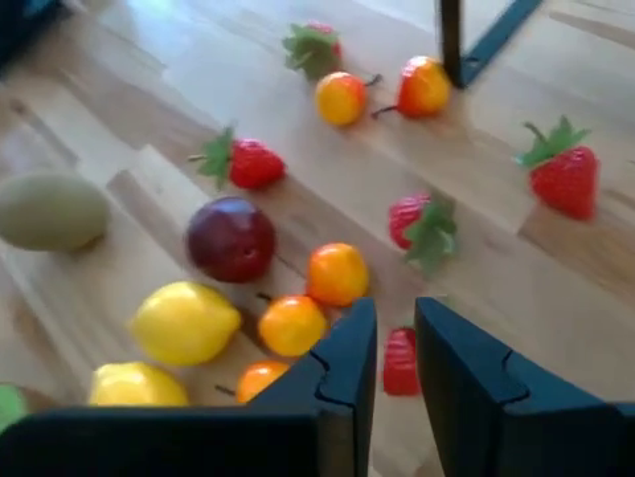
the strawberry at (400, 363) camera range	18.3 cm
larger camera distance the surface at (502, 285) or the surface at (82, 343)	The surface at (82, 343)
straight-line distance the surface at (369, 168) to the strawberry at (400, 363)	12.1 cm
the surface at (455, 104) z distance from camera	25.3 cm
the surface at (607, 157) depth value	20.9 cm
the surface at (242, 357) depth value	23.7 cm
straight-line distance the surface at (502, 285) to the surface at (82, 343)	25.0 cm
